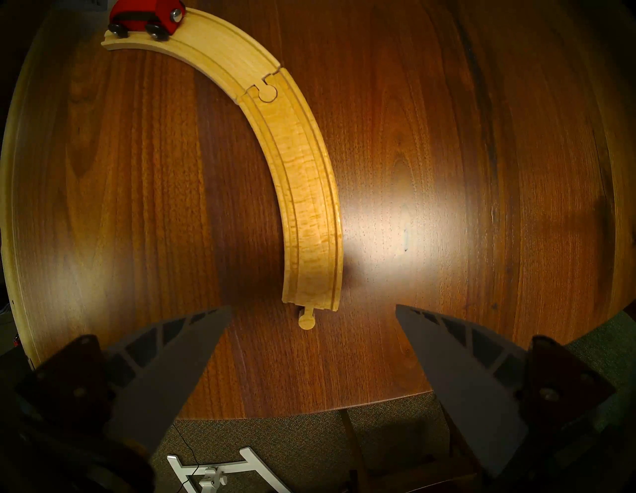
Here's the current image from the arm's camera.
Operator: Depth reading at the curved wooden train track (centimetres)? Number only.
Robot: 16
